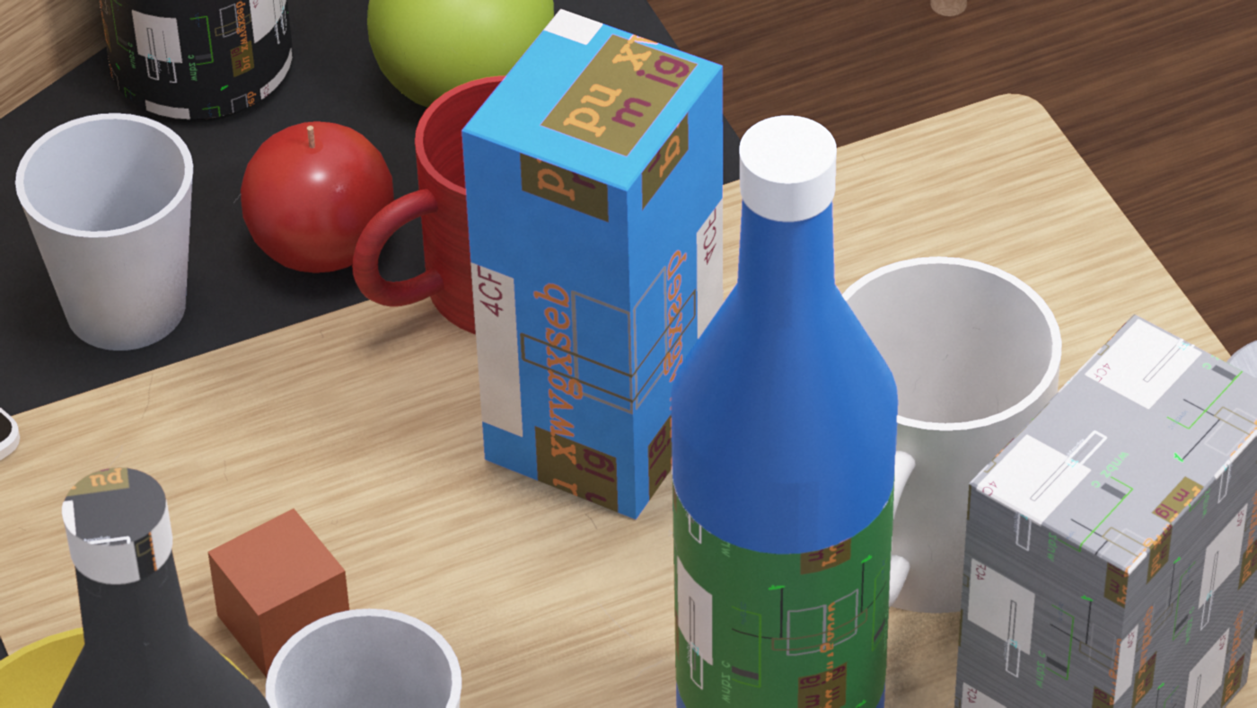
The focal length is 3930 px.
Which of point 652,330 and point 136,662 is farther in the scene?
point 652,330

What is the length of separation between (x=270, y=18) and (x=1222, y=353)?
423 millimetres

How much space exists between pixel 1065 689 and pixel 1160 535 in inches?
3.23

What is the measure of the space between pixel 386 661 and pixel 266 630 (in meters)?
0.08

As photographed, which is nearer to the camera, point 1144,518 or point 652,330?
point 1144,518

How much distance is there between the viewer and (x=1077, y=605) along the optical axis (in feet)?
4.34

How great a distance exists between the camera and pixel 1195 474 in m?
1.32

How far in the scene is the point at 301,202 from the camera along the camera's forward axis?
1.58m

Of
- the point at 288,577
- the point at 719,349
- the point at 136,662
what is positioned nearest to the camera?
the point at 136,662

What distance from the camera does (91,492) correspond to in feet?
3.73

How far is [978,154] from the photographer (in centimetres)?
165.8

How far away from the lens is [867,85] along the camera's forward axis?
2979 millimetres

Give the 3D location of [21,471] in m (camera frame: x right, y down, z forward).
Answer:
(-0.239, 0.046, 1.546)

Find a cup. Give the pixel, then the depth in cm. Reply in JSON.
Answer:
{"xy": [109, 194], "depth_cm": 159.7}

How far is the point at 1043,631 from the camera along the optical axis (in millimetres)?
1346

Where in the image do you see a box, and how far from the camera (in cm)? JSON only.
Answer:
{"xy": [593, 254], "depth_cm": 142.5}

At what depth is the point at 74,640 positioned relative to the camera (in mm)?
1444

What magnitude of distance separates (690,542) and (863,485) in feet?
0.23

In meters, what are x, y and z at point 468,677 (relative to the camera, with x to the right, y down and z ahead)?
(-0.060, 0.121, 1.471)
